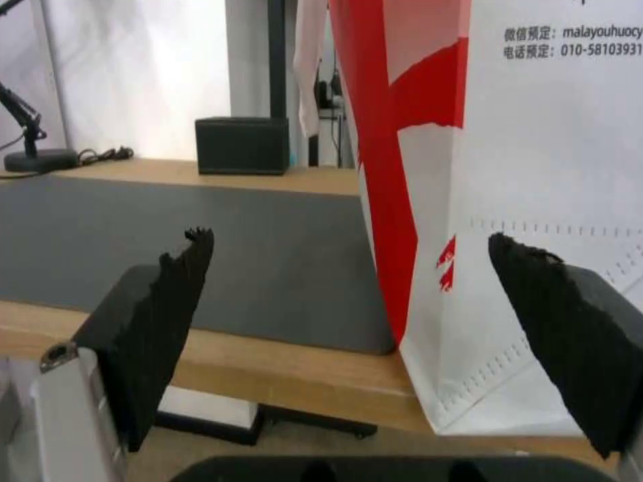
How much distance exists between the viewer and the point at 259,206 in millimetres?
552

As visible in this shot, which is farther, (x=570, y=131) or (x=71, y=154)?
(x=71, y=154)

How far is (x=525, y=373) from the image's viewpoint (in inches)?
6.52

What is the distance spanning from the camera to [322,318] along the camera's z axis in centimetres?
27.8

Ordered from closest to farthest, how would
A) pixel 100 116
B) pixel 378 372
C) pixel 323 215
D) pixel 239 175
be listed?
pixel 378 372 < pixel 323 215 < pixel 239 175 < pixel 100 116

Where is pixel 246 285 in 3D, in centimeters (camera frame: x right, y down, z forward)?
(-7.5, 3.4, 32.9)

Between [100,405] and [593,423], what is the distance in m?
0.116

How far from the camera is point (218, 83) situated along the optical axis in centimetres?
88.3

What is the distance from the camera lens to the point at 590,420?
8.2cm

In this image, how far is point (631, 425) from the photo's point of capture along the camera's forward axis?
7.5 centimetres

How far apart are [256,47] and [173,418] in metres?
1.080

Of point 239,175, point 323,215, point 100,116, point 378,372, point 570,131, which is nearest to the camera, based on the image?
point 570,131

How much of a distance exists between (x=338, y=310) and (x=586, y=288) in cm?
21.6

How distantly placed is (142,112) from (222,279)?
794mm

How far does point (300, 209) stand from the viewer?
54.0 centimetres

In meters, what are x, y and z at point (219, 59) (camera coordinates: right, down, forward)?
(-0.270, -0.361, 0.868)

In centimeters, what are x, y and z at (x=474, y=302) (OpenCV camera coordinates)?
(7.7, 2.3, 16.5)

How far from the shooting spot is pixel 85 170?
0.825m

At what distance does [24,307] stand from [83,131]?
870mm

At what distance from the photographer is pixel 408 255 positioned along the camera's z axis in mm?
180

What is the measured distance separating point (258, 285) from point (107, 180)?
0.570 m

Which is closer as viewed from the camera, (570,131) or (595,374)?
(595,374)

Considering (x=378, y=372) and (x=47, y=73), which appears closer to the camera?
(x=378, y=372)
